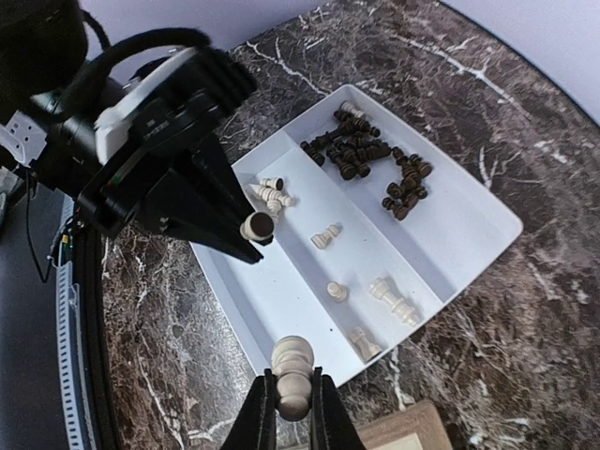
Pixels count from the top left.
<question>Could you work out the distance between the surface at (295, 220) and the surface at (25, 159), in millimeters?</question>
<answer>roughly 427 millimeters</answer>
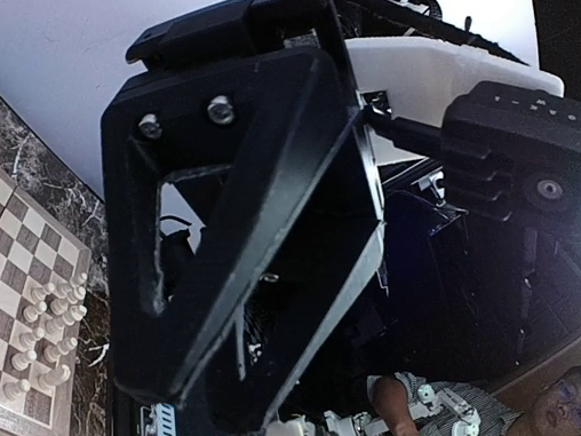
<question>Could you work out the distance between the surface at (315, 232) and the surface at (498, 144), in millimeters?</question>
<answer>roughly 65 millimeters</answer>
